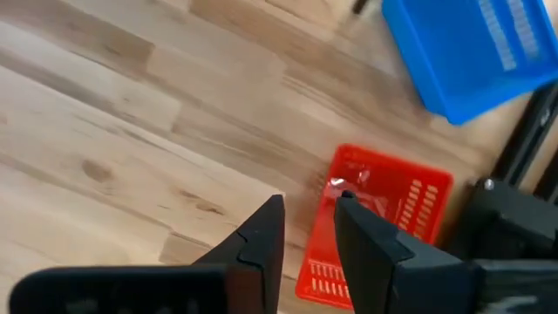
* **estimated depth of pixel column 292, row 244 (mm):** 326
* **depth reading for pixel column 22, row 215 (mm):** 313
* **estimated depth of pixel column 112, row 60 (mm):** 298
